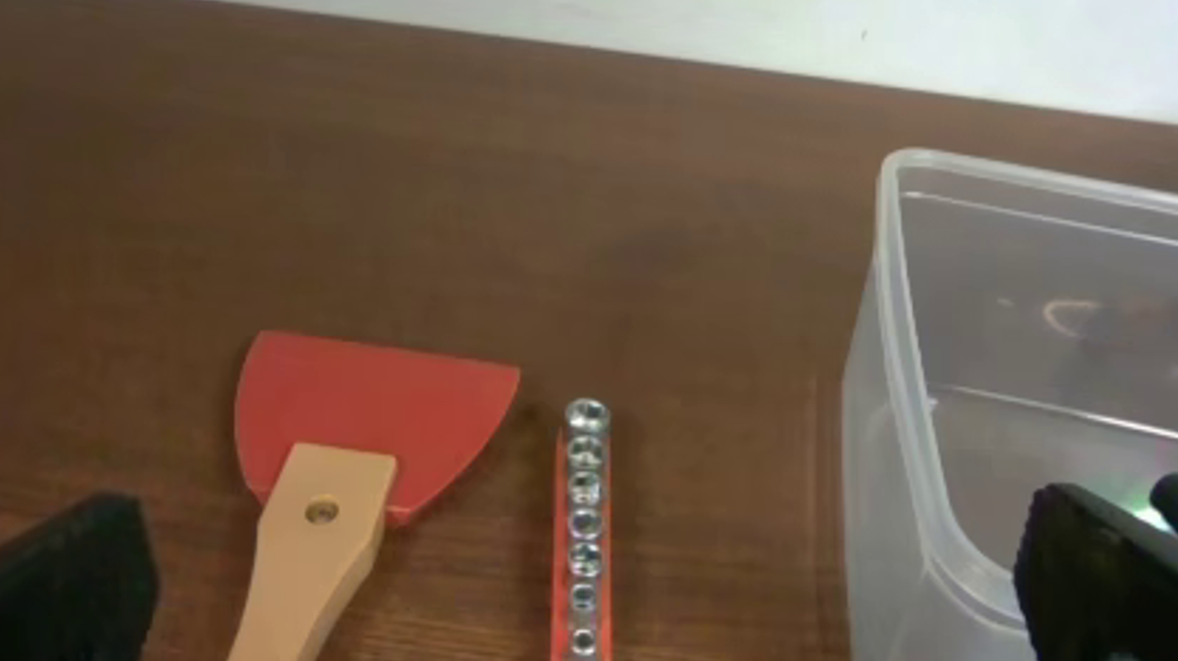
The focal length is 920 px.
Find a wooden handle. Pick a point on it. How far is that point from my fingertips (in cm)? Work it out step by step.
Where the fingertips would meet: pixel (582, 538), depth ~ 9.5 cm
Wooden handle: pixel (323, 509), depth ~ 27.5 cm
Ahead = object depth - fingertip depth = 27.5 - 9.5 = 18.0 cm
Right of the fingertips ~ -8.0 cm
Down from the fingertips ~ 5.5 cm
Total distance = sqrt(ahead**2 + right**2 + down**2) = sqrt(18.0**2 + (-8.0)**2 + 5.5**2) = 20.5 cm
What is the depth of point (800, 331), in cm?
39.6
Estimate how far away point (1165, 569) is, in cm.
7.4
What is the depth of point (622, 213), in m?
0.459
